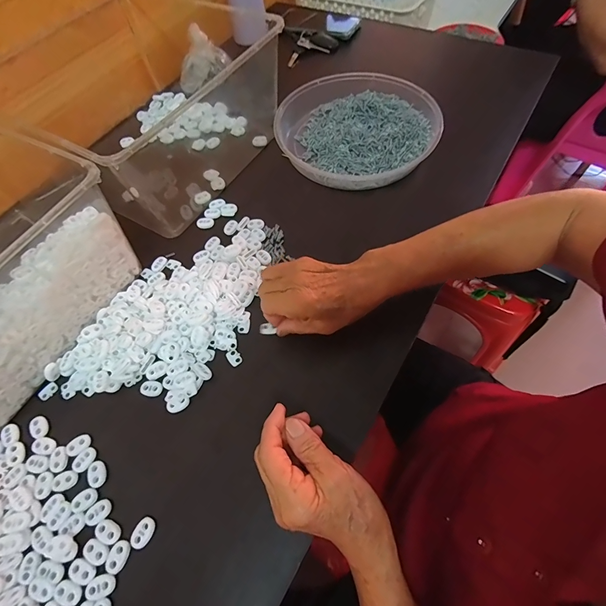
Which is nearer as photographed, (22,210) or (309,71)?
(22,210)

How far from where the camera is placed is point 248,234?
43.6 cm

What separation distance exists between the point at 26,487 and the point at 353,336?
34.3 centimetres

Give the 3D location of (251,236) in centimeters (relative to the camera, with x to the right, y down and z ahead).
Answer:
(-6.7, -8.6, 43.4)

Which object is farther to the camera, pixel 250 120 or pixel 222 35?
pixel 222 35

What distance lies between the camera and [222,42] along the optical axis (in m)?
0.704

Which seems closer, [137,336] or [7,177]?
[137,336]

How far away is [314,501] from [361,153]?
1.456ft

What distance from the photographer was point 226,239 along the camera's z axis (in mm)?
438

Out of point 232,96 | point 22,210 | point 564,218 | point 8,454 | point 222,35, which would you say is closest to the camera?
point 564,218

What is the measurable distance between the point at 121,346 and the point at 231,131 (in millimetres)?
380

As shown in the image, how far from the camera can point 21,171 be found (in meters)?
0.482

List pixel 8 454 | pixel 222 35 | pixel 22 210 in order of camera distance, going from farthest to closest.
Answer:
1. pixel 222 35
2. pixel 22 210
3. pixel 8 454

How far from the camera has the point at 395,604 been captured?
238 millimetres

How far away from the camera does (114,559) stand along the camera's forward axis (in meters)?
0.278

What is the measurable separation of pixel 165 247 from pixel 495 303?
650mm

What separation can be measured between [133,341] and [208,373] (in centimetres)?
8.8

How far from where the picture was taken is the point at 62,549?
0.919 feet

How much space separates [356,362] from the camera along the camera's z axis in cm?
36.1

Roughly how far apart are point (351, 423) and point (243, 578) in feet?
0.502

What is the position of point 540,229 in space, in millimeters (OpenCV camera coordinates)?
(209, -65, 297)

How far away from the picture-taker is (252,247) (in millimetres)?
424

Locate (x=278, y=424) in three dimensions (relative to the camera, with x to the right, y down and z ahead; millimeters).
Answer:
(-20, 99, 276)
